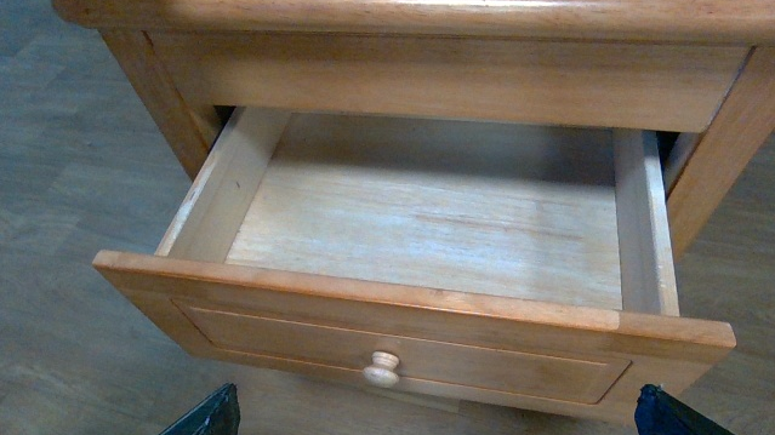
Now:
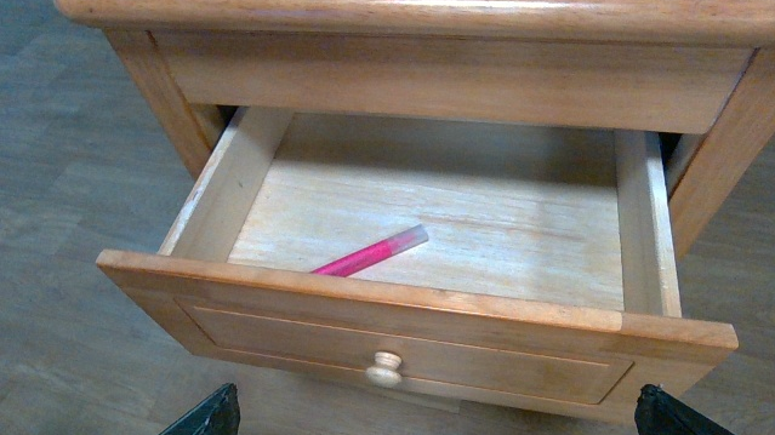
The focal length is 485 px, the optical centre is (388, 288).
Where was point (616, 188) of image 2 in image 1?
[614, 187]
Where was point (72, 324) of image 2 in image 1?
[70, 325]
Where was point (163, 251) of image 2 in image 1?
[160, 252]
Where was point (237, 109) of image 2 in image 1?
[234, 110]
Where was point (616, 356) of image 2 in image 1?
[614, 356]
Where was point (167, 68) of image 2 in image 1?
[164, 69]
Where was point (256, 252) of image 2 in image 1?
[253, 253]
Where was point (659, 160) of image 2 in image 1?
[656, 159]
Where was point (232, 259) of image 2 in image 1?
[229, 260]
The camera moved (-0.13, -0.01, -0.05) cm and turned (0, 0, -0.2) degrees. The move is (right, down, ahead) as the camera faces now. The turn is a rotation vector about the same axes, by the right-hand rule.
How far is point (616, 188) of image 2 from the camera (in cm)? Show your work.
In image 1: (614, 187)
Lens distortion: small
Corrected for the turn = (614, 187) rotated by (0, 0, 0.2) degrees = (614, 188)
Disparity in x = 614 - 616 = -2 px, too small to triangulate
Depth by eye: about 43.1 cm
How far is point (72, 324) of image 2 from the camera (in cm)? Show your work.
In image 1: (70, 325)
Lens distortion: small
Corrected for the turn = (70, 325) rotated by (0, 0, 0.2) degrees = (70, 324)
Disparity in x = 70 - 72 = -2 px, too small to triangulate
Depth by eye: about 78.6 cm
